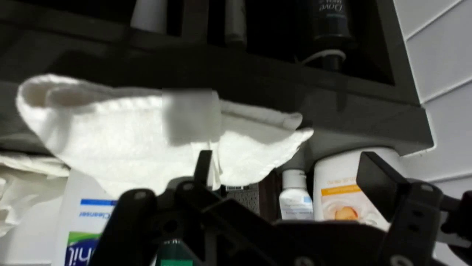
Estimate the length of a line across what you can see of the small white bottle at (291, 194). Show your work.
Actual size ≈ 3.4 cm
Endpoints: (279, 196), (308, 193)
Size in the image = √((308 − 279)² + (196 − 193)²) = 29 px
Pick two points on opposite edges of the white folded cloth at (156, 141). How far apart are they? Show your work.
Actual size ≈ 18.1 cm
Endpoints: (32, 130), (293, 155)
Size in the image = √((293 − 32)² + (155 − 130)²) = 262 px
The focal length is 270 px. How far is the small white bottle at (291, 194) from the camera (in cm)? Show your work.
Distance = focal length × actual size ÷ size in the image = 270 × 3.4 ÷ 29 = 31.7 cm
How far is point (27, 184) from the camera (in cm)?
28.0
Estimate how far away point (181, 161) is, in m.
0.198
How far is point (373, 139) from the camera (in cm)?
23.0
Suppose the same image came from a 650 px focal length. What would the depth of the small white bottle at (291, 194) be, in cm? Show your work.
Distance = focal length × actual size ÷ size in the image = 650 × 3.4 ÷ 29 = 76.2 cm
